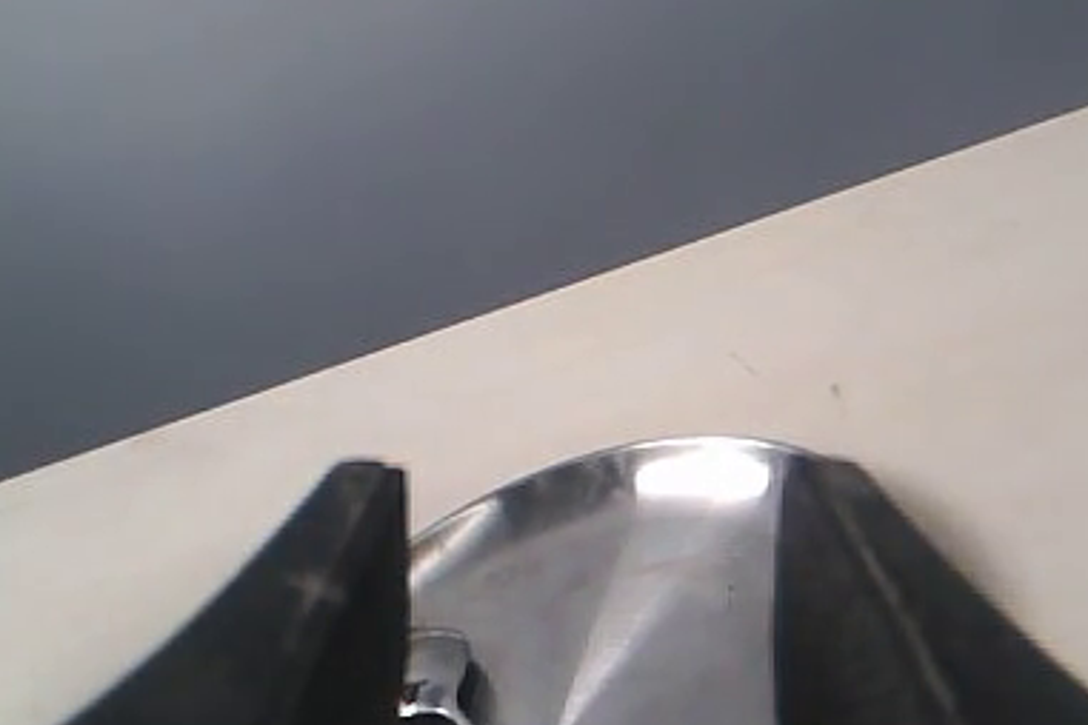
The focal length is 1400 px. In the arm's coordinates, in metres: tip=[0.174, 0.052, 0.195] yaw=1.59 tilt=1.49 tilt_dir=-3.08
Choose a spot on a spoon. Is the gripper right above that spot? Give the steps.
Spoon: at (438, 649)
Spot straight below the gripper: below the image
Offset right in the image: about -0.171 m
Offset up in the image: about 0.295 m
Image right, in the arm's axes = (cos(yaw), sin(yaw)) = (cos(1.59), sin(1.59)) = (-0.019, 1.000)
Image up, in the arm's axes = (-sin(yaw), cos(yaw)) = (-1.000, -0.019)
Move = offset right * image right + offset up * image up = -0.171 * (-0.019, 1.000) + 0.295 * (-1.000, -0.019) = (-0.292, -0.177) m
New position = tip + move = (0.174, 0.052) + (-0.292, -0.177) = (-0.118, -0.125) m
Length of the move = sqrt((-0.292)^2 + (-0.177)^2) = 0.341 m
Lined up (within 0.02 m)? 0.341 >= 0.02, so no
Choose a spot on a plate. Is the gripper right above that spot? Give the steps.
Plate: at (609, 583)
Spot straight below the gripper: below the image
Offset right in the image: about -0.104 m
Offset up in the image: about 0.300 m
Image right, in the arm's axes = (cos(yaw), sin(yaw)) = (cos(1.59), sin(1.59)) = (-0.019, 1.000)
Image up, in the arm's axes = (-sin(yaw), cos(yaw)) = (-1.000, -0.019)
Move = offset right * image right + offset up * image up = -0.104 * (-0.019, 1.000) + 0.300 * (-1.000, -0.019) = (-0.298, -0.110) m
New position = tip + move = (0.174, 0.052) + (-0.298, -0.110) = (-0.124, -0.058) m
Length of the move = sqrt((-0.298)^2 + (-0.110)^2) = 0.318 m
Lined up (within 0.02 m)? 0.318 >= 0.02, so no
